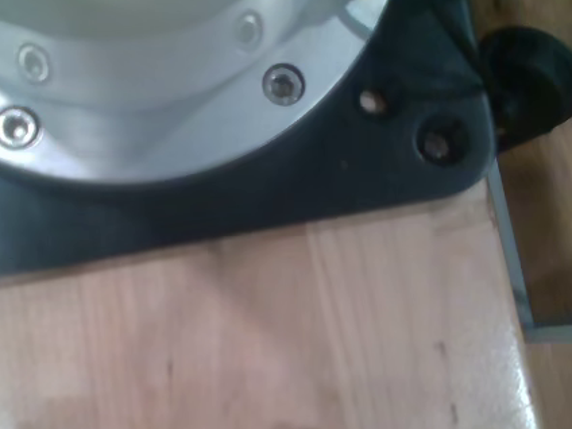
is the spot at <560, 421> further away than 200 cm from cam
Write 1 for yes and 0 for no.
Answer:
0
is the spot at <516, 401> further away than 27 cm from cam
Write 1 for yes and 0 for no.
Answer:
0
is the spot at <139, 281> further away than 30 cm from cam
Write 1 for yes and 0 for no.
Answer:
0
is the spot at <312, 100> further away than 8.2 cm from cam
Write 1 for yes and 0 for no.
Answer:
1
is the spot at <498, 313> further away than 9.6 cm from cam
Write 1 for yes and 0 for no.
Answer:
1
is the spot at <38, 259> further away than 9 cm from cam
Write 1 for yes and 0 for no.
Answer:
1
